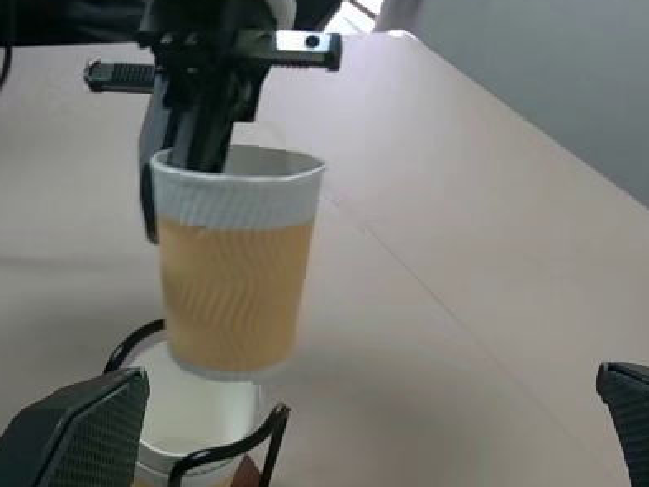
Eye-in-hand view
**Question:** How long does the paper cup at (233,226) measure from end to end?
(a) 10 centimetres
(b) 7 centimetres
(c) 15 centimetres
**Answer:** a

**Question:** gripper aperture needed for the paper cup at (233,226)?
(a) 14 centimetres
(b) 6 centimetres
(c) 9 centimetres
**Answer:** b

